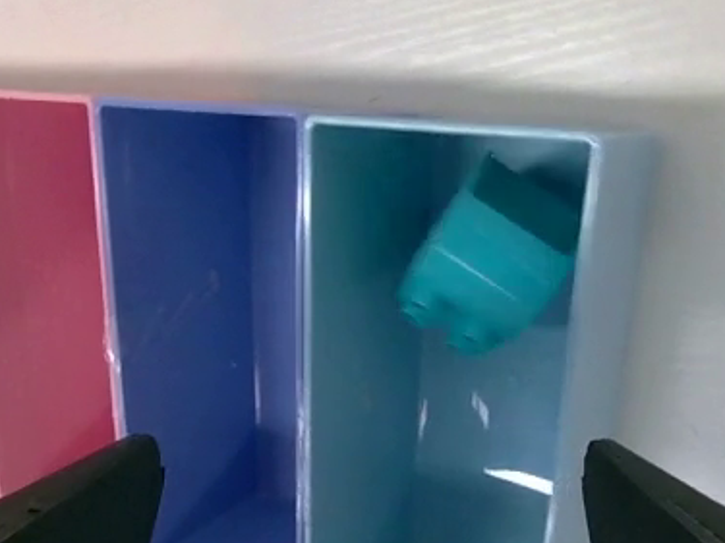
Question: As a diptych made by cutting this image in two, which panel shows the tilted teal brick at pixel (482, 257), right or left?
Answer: right

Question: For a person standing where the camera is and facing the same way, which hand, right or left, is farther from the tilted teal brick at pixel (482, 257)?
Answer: left

